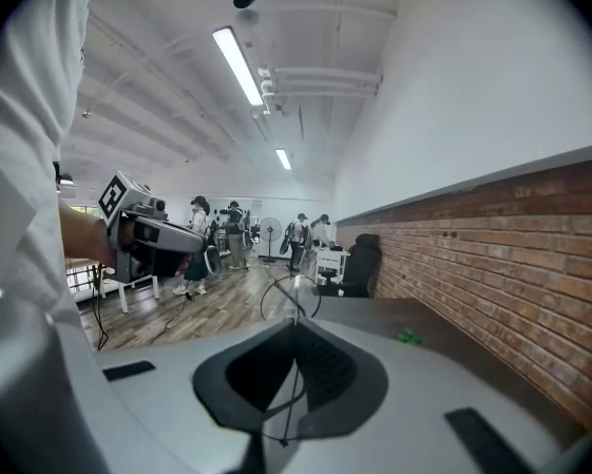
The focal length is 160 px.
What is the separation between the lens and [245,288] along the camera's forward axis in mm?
2795

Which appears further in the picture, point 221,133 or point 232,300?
point 221,133

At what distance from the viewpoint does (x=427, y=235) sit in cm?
88.0

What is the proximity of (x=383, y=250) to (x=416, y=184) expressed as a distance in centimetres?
90.6

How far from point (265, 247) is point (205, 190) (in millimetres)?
2836

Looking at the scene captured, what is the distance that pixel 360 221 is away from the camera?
2.551m

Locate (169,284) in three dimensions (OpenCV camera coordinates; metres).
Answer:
(-2.368, 0.878, 2.447)

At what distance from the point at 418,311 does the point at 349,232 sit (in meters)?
2.613

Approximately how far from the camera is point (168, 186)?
4661 millimetres

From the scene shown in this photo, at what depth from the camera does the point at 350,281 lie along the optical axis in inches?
72.53

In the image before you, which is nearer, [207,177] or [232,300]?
[232,300]

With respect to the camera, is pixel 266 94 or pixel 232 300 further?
pixel 232 300

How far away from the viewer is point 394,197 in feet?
3.745

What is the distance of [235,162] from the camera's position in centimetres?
500.2

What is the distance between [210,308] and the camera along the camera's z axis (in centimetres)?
194.0

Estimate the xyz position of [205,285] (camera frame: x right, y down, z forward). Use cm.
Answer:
(-171.4, 91.1, 269.4)

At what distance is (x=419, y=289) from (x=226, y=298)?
2496 mm

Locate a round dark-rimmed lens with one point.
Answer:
(289, 297)
